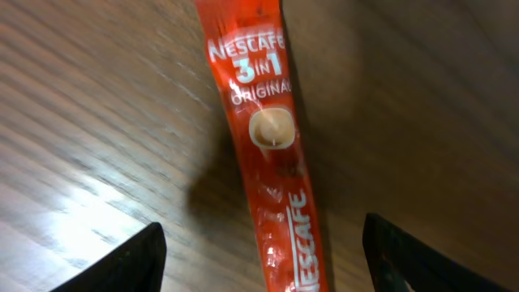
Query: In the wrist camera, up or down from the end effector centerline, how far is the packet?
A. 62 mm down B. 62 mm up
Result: B. 62 mm up
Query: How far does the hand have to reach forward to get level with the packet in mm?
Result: 29 mm
